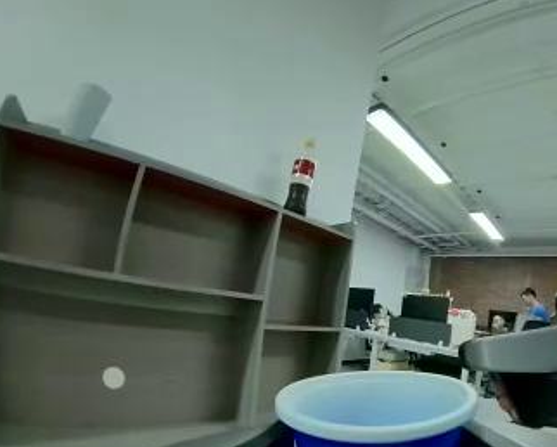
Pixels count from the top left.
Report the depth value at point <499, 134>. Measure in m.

2.04

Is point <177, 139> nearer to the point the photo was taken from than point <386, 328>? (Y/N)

Y

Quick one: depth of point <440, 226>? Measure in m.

4.28

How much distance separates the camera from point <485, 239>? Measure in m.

4.08

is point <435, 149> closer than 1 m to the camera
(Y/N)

N

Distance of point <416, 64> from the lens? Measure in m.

1.85

